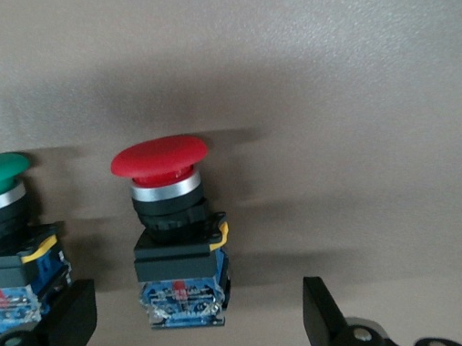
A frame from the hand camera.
(1) need to line up on the red button @ (169, 228), how much each way
A) 0.4 in to the left and 1.3 in up B) 0.4 in to the left and 1.3 in down
Solution: A)
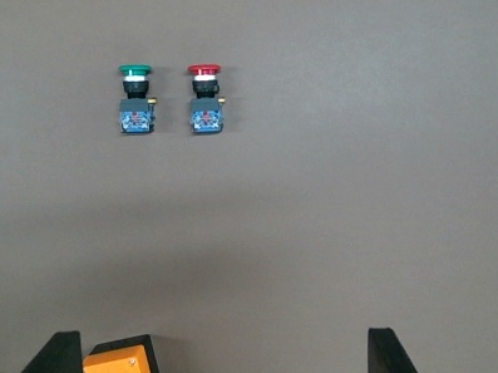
(2) need to line up on the red button @ (206, 97), how much each way
A) 1.7 in to the left and 3.4 in down B) 1.7 in to the left and 3.4 in up C) 1.7 in to the right and 3.4 in up D) 1.7 in to the right and 3.4 in down
Solution: B)
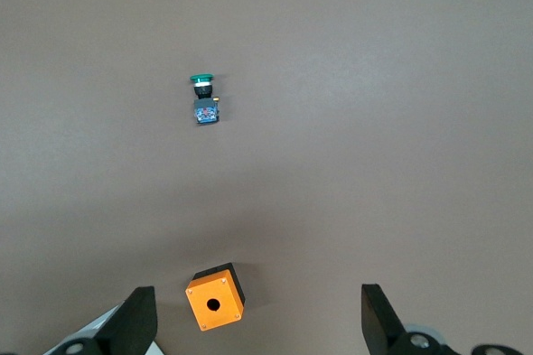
(3) need to line up on the green-capped button @ (205, 98), how much each way
A) 4.3 in to the left and 4.6 in down B) 4.3 in to the right and 4.6 in down C) 4.3 in to the right and 4.6 in up D) 4.3 in to the left and 4.6 in up
Solution: D)
